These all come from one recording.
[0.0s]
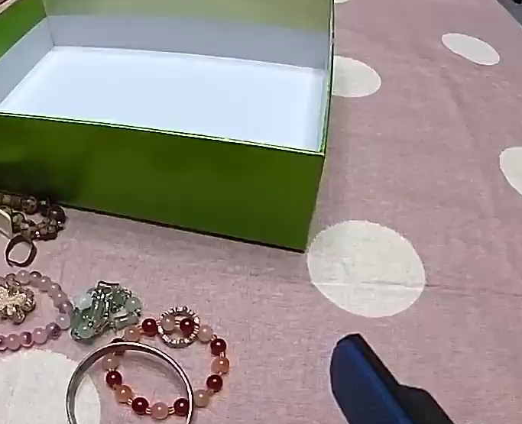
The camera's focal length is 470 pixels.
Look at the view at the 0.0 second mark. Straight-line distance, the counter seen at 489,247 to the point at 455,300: 54 mm.
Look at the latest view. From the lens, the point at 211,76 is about 391 mm away.
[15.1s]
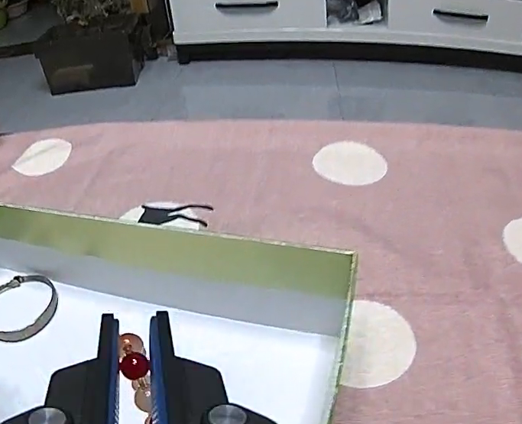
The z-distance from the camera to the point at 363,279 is 333 mm.
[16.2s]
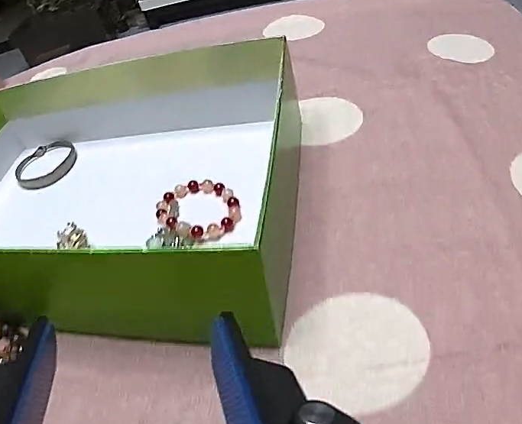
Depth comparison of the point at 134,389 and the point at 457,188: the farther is the point at 457,188.
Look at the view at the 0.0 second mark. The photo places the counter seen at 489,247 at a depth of 288 mm.
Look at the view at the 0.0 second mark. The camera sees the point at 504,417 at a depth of 212 mm.
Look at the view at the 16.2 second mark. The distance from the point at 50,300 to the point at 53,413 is 62 mm.
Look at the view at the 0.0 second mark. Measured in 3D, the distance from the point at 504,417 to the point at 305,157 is 176 mm.
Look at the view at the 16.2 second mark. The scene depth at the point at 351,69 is 426 mm.
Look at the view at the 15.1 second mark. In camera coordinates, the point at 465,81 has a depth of 1659 mm.
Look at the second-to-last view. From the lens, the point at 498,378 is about 260 mm away.
